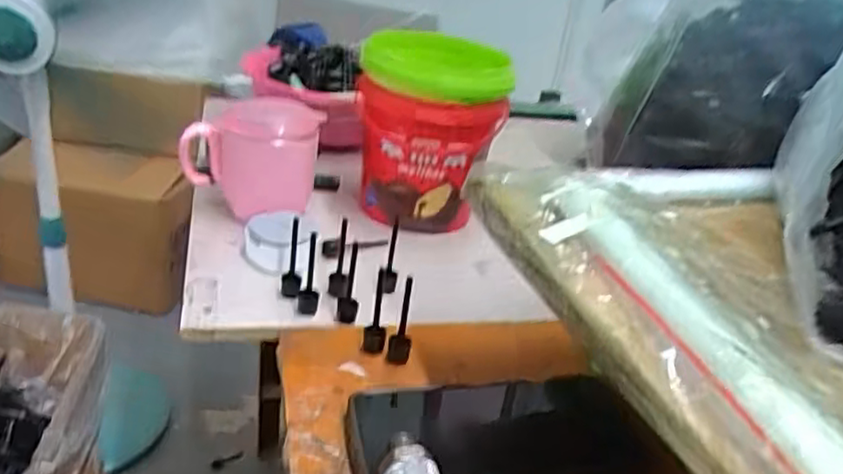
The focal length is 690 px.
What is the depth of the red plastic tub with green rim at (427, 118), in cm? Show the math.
Opposite edges: (436, 32), (436, 233)
True size ≈ 18.4 cm
Size in pixels = 233 − 32 = 201 px
Distance = focal length × true size / size in pixels = 690 × 18.4 / 201 = 63.2 cm
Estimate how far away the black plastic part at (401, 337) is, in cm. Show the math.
Opposite edges: (410, 275), (396, 365)
True size ≈ 5.8 cm
Size in pixels = √((410 − 396)² + (365 − 275)²) = 91 px
Distance = focal length × true size / size in pixels = 690 × 5.8 / 91 = 44.0 cm
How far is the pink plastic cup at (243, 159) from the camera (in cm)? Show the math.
Opposite edges: (177, 155), (317, 155)
True size ≈ 12.0 cm
Size in pixels = 317 − 177 = 140 px
Distance = focal length × true size / size in pixels = 690 × 12.0 / 140 = 59.1 cm
